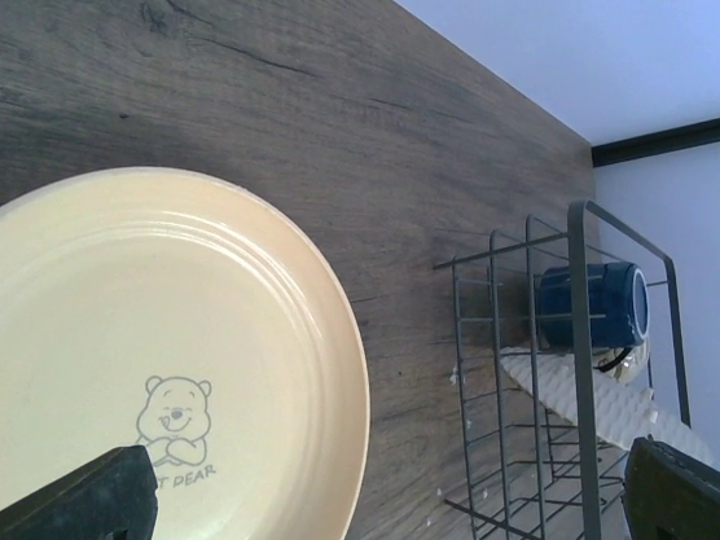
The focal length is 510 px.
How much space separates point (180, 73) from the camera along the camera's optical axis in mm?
236

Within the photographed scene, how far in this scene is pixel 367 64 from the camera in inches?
13.77

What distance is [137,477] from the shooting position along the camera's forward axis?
90 mm

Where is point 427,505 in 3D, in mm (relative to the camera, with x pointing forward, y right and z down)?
(349, 48, 166)

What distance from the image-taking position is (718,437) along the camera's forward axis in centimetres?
72.6

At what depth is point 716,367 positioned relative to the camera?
2.389 feet

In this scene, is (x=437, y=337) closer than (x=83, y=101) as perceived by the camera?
No

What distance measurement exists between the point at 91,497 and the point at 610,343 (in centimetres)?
48.9

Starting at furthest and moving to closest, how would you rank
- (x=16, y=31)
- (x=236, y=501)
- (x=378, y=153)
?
(x=378, y=153) > (x=236, y=501) > (x=16, y=31)

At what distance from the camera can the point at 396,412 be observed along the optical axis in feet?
1.095

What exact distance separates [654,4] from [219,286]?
16.81 inches

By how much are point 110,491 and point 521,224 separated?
510 millimetres

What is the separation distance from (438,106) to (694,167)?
553mm

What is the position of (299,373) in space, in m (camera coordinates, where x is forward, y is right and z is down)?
(0.261, -0.031, 0.053)

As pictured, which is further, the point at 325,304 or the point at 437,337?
the point at 437,337

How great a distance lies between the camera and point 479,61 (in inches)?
19.45

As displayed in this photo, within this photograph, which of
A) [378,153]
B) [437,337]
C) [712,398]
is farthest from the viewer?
[712,398]

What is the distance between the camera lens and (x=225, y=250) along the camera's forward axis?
0.757 feet

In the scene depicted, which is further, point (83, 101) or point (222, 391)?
point (222, 391)

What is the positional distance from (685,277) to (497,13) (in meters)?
0.563

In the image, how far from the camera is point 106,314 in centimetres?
19.3

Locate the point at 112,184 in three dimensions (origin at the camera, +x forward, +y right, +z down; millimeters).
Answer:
(176, -84, -29)

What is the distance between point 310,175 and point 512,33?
27.2 centimetres
